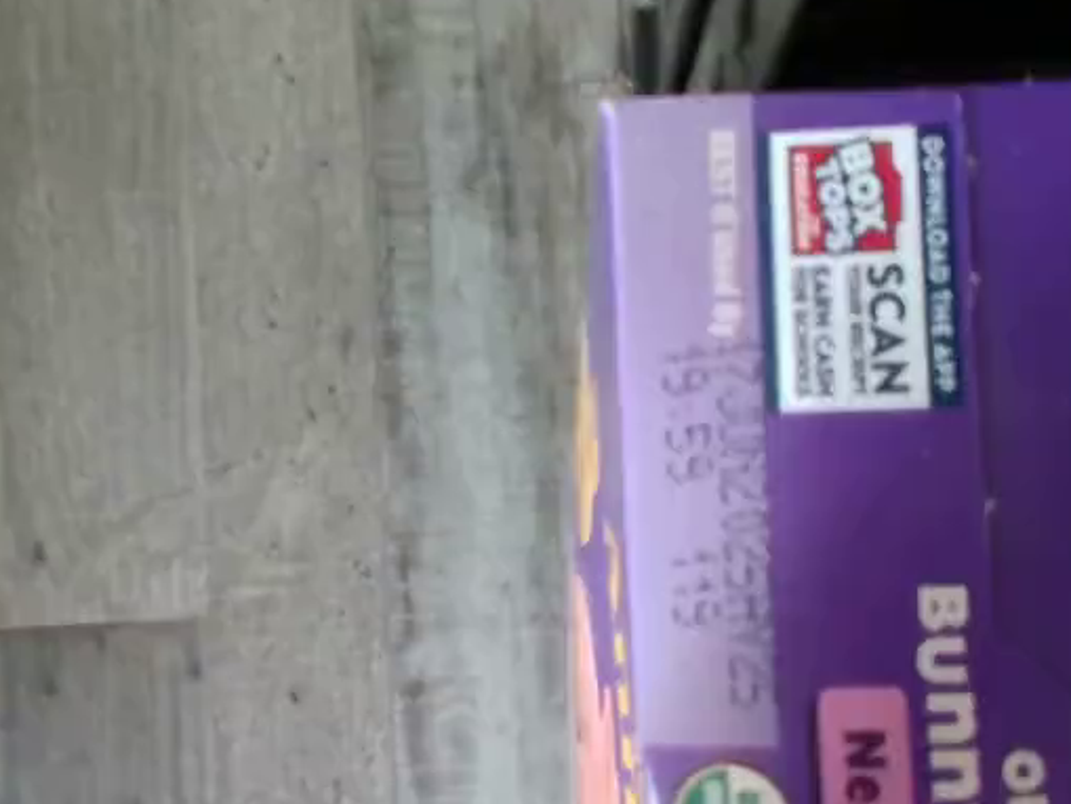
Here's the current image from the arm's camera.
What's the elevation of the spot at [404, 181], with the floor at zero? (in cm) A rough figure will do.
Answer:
0
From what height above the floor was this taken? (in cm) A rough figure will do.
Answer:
41
